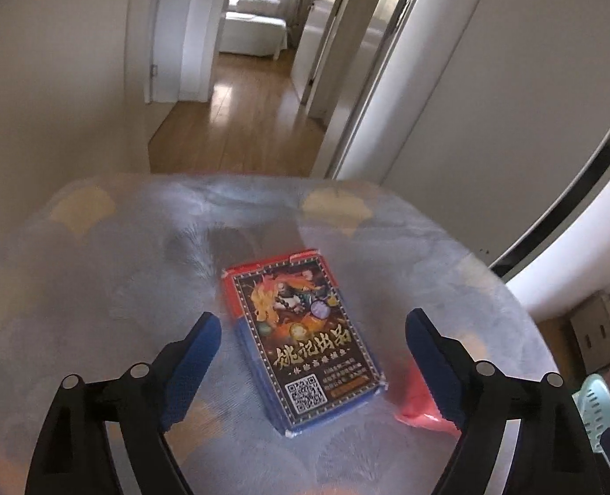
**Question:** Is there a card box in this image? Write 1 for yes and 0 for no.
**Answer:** 1

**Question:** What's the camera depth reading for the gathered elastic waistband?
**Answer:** The camera can't see the gathered elastic waistband from here.

